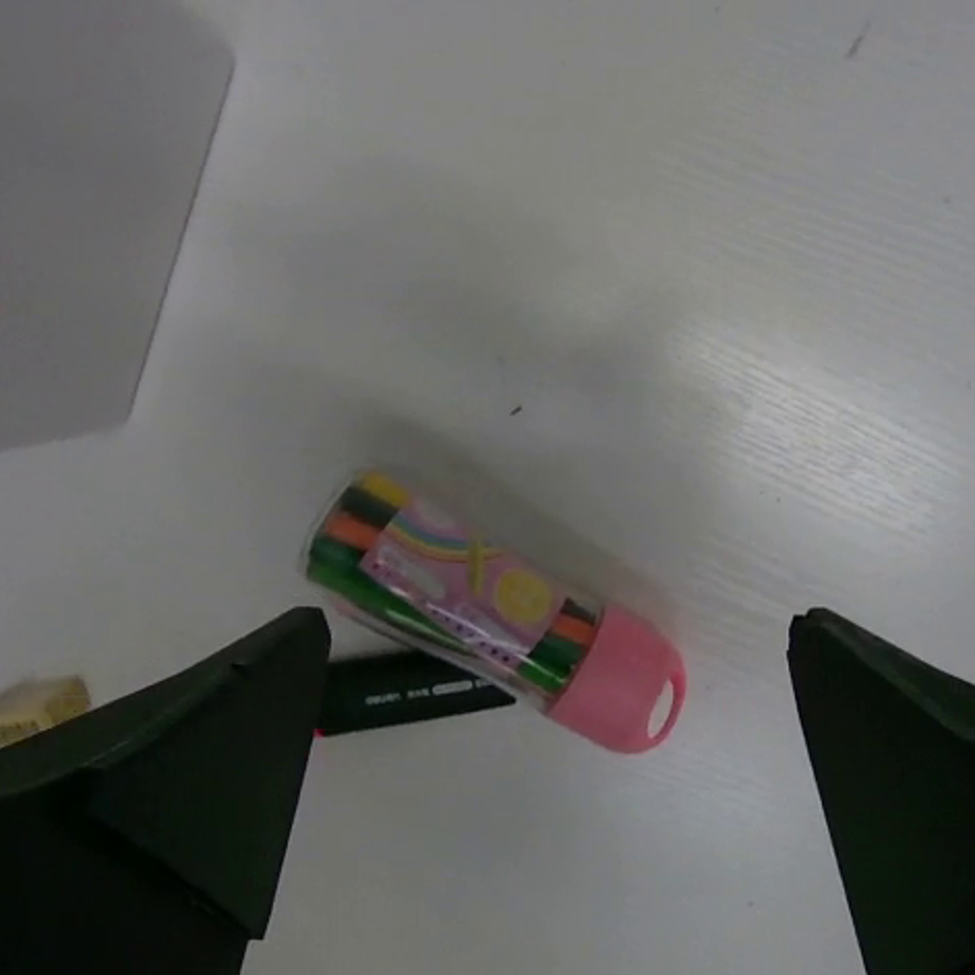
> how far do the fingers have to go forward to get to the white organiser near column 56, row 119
About 4.9 inches.
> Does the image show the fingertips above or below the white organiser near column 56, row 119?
Below.
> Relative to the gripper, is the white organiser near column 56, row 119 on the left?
Yes.
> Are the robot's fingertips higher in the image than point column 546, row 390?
No.
